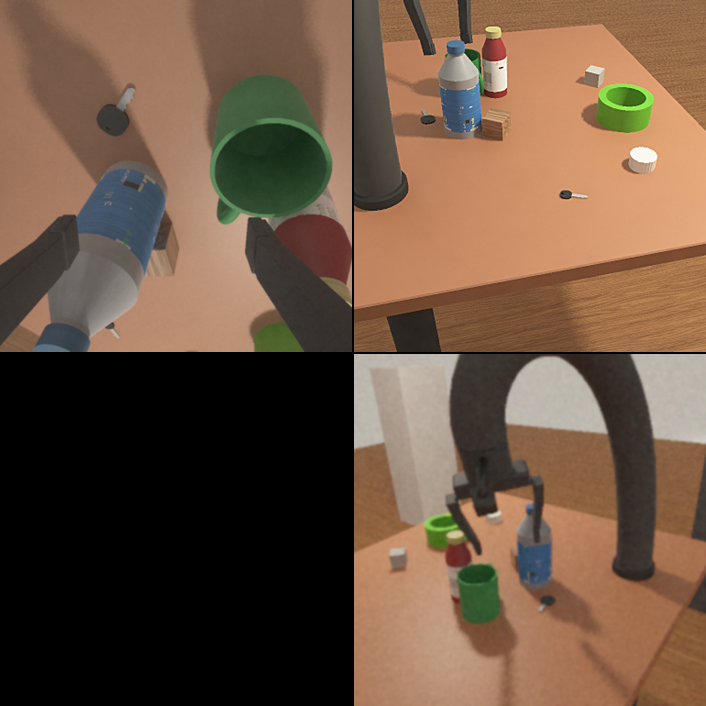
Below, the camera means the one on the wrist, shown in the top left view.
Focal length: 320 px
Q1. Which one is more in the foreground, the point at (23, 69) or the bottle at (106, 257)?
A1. The bottle at (106, 257) is the nearer one.

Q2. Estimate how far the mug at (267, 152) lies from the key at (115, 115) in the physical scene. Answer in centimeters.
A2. Estimated: 13.6 centimeters.

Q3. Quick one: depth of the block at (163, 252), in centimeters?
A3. Approximately 31.0 centimeters.

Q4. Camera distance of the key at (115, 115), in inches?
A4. Approximately 10.9 inches.

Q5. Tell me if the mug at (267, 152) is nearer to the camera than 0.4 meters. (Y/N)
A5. Y

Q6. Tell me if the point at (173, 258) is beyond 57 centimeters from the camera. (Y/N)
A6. N

